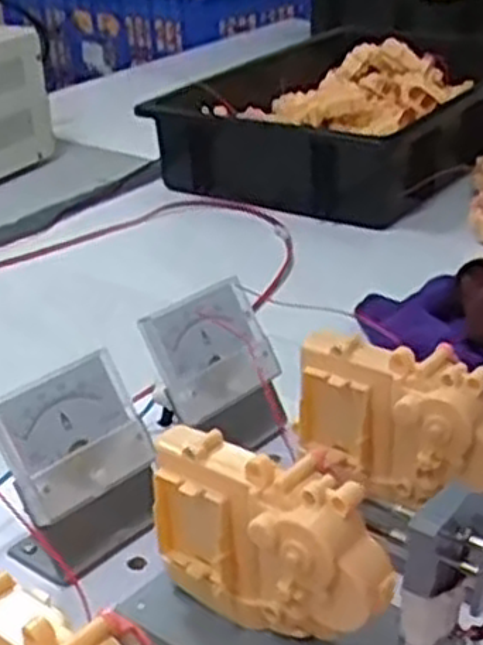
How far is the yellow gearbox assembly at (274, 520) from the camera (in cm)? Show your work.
Edge pixels: (159, 552), (386, 552)
Physical size ≈ 8.2 cm
Size in pixels = 386 - 159 = 227 px
Focal length ≈ 920 px
Distance = focal length * physical size / size in pixels = 920 * 8.2 / 227 = 33.2 cm
